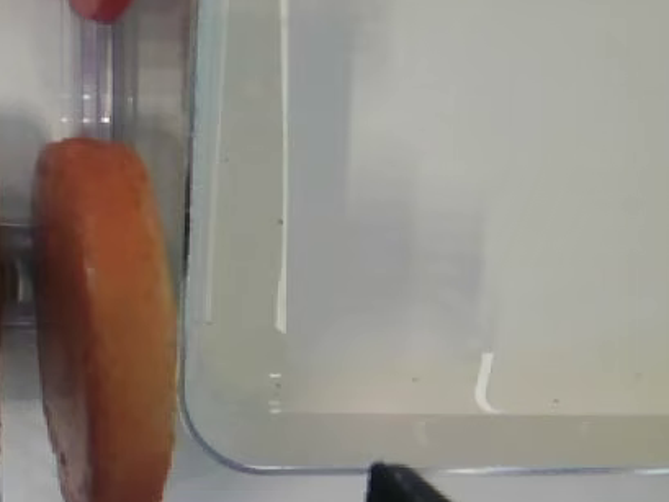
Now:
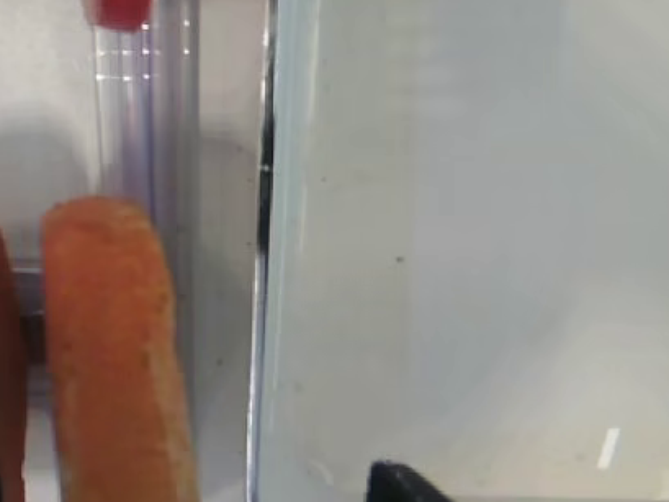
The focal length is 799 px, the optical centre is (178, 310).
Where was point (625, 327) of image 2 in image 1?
[437, 278]
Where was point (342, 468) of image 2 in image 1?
[241, 394]
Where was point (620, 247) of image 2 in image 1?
[430, 218]
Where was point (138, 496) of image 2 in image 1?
[132, 285]
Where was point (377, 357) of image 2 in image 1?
[266, 300]
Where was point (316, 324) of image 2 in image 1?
[222, 273]
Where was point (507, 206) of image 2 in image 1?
[354, 186]
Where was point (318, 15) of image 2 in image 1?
[223, 43]
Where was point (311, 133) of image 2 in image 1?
[219, 126]
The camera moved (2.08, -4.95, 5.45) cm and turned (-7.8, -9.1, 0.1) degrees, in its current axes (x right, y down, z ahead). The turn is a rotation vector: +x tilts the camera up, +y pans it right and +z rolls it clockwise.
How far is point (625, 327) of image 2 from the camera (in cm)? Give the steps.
In image 1: (437, 278)
Lens distortion: small
Without the rotation = (437, 278) rotated by (7.8, 9.1, -0.1) degrees = (592, 161)
Shift in y = 161 - 327 = -166 px
Pixels from centre = 161 - 310 = -149 px
Depth = (focal length · move down - pixels from centre · move ahead) / shift = (799 · (-4.95) - (-149) · 5.45) / (-166) = (-3955.05 - (-812.05)) / (-166) = -3143 / (-166) = 18.9 cm
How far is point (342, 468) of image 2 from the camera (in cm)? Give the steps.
In image 1: (241, 394)
Lens distortion: small
Without the rotation = (241, 394) rotated by (7.8, 9.1, -0.1) degrees = (371, 285)
Shift in y = 285 - 468 = -183 px
Pixels from centre = 285 - 310 = -25 px
Depth = (focal length · move down - pixels from centre · move ahead) / shift = (799 · (-4.95) - (-25) · 5.45) / (-183) = (-3955.05 - (-136.25)) / (-183) = -3818.8 / (-183) = 20.9 cm
